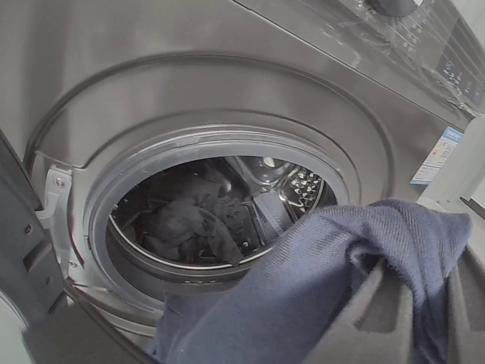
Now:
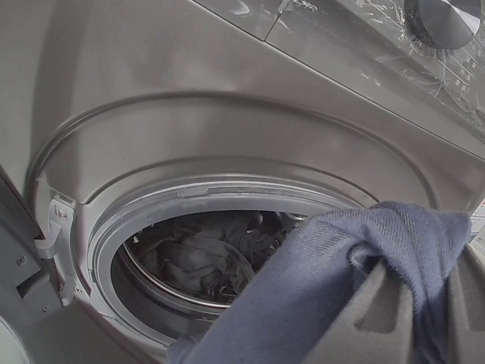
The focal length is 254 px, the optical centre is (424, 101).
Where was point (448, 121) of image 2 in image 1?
[398, 77]
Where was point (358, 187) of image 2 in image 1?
[324, 135]
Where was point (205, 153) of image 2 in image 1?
[197, 107]
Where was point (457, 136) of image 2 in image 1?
[406, 90]
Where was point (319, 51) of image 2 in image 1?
[294, 18]
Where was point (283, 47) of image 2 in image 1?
[267, 15]
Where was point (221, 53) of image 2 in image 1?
[216, 20]
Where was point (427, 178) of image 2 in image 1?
[383, 127]
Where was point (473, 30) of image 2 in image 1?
[418, 2]
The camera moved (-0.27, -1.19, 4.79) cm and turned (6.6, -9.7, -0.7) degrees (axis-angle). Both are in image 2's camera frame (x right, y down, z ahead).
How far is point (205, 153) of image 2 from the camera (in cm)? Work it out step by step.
Same point in image 1: (197, 107)
Lens distortion: too large to triangulate
Estimated depth ~ 13.3 cm
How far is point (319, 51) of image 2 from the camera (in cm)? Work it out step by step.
Same point in image 1: (294, 18)
Lens distortion: too large to triangulate
Estimated depth ~ 14.2 cm
